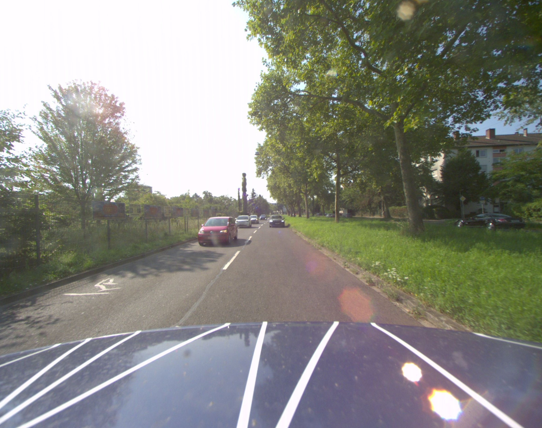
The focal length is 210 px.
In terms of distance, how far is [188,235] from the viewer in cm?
1446

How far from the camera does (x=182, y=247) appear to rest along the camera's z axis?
10.9 meters

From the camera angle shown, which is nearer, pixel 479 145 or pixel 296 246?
pixel 296 246

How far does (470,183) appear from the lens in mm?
33767

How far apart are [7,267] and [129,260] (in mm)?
2829

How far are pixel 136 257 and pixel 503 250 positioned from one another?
461 inches

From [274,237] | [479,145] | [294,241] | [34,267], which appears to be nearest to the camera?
[34,267]

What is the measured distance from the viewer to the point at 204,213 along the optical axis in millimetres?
19800

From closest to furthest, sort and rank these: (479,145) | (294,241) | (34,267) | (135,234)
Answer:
(34,267)
(135,234)
(294,241)
(479,145)

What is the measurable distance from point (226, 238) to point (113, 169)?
1064cm

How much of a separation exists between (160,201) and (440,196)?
164 ft

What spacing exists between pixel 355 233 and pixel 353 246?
4095mm

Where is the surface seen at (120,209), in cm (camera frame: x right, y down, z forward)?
(-637, -20, 874)

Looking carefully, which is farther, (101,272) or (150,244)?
(150,244)

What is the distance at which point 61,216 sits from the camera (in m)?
6.20

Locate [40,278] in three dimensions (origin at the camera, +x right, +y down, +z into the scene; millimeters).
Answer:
(-5618, 1569, 4947)

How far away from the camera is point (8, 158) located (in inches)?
248

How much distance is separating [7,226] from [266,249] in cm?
813

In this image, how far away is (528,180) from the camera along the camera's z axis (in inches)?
962

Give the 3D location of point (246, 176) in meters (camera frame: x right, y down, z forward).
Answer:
(-5.82, -8.68, 49.53)

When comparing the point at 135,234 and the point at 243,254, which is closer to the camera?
the point at 243,254

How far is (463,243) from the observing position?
23.6 ft

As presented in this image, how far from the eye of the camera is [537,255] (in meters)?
5.08
